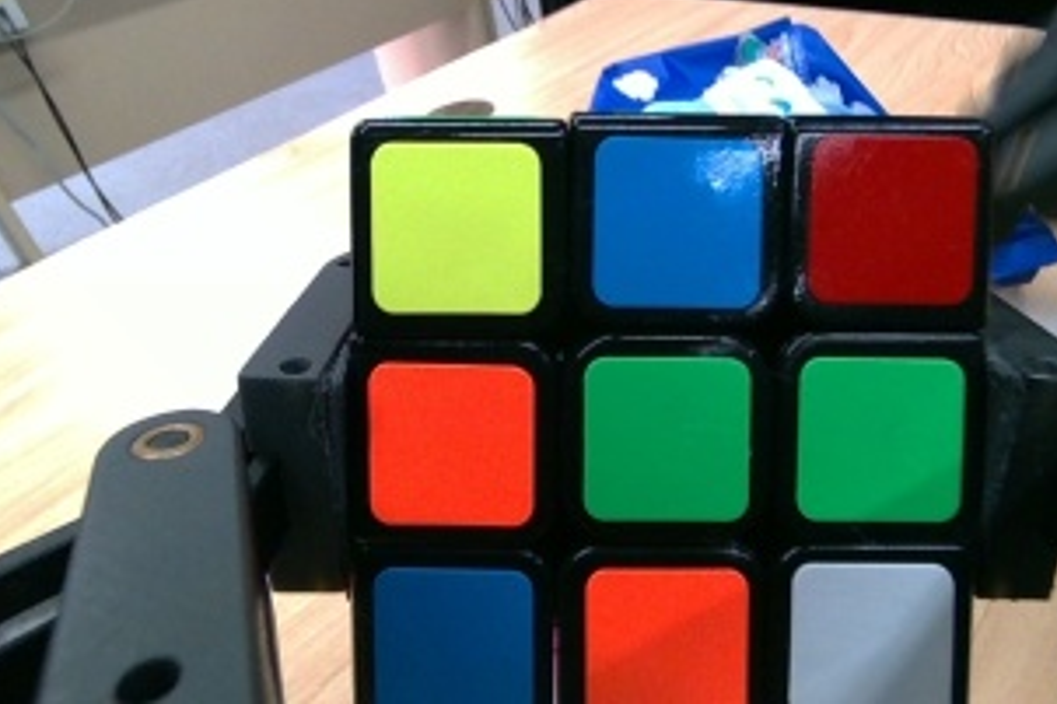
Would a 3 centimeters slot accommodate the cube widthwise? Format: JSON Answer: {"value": true}
